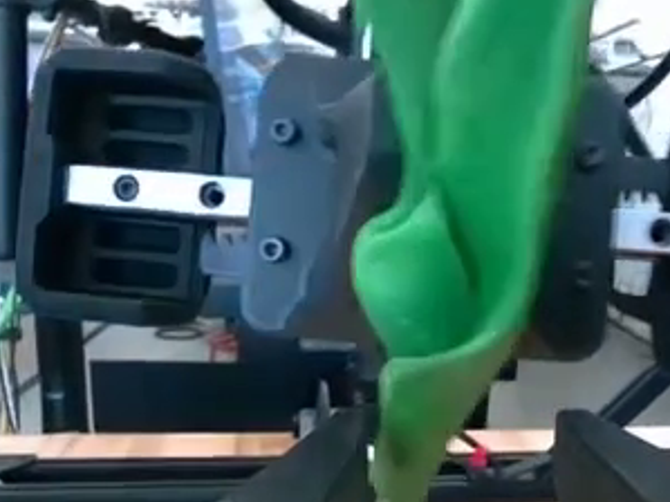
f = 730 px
- camera-to-surface at <449, 312> distance: 0.097 m
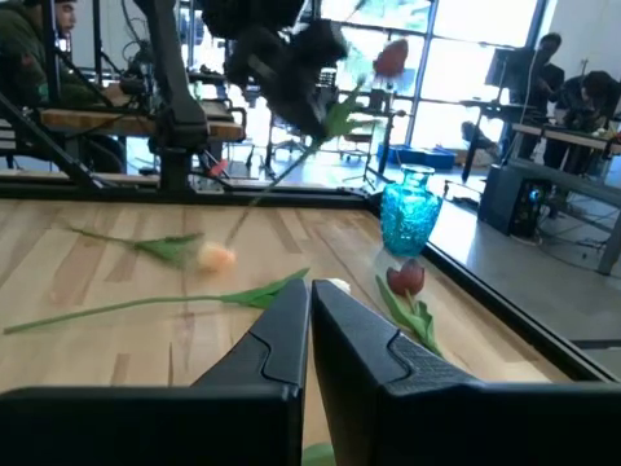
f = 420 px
- camera-to-surface at <501, 264> distance: 2.893 m
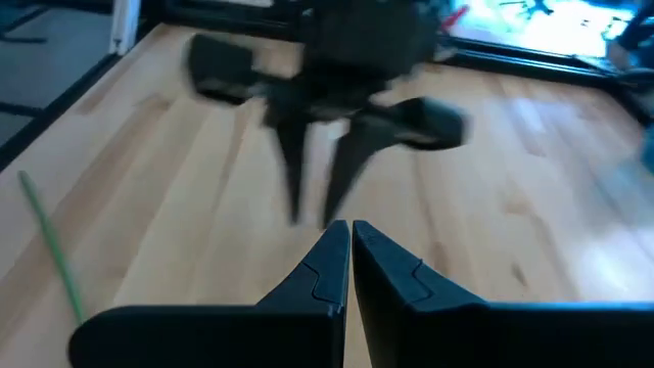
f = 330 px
- camera-to-surface at <501, 74> distance: 0.528 m
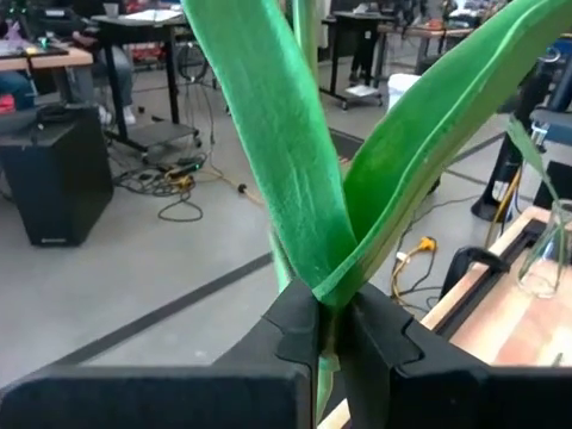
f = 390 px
- camera-to-surface at <194, 336> distance: 1.543 m
